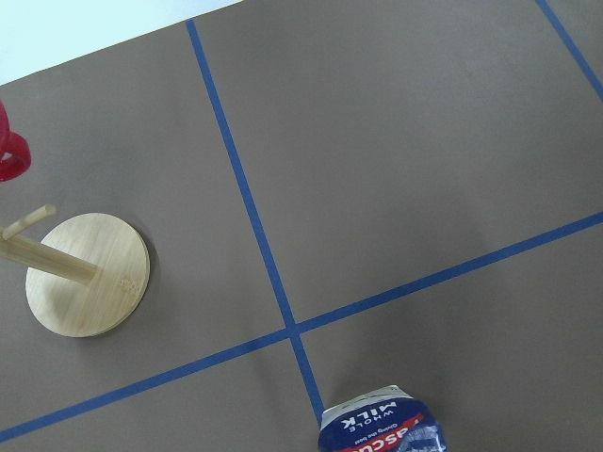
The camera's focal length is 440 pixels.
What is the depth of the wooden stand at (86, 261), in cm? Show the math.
Real size ≈ 13.0 cm
Edges: (27, 296), (137, 233)
Size in the image = √((137 - 27)² + (296 - 233)²) = 127 px
Depth = focal length × real size / size in the image = 440 × 13.0 / 127 = 45.0 cm
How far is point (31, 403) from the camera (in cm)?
43.5
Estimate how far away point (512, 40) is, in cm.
50.9
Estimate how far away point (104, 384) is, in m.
0.43
